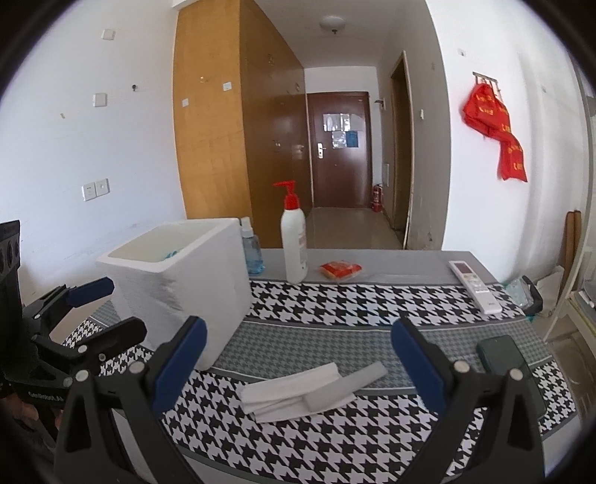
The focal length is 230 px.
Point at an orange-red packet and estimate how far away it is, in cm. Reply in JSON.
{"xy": [341, 270], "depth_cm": 44.8}
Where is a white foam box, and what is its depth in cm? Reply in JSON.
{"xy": [175, 283], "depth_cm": 20.9}
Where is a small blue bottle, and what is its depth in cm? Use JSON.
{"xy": [251, 250], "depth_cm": 48.2}
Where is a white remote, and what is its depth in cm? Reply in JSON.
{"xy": [475, 287], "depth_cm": 34.1}
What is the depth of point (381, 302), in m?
0.38
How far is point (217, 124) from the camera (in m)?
1.29
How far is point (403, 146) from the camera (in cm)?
225.4
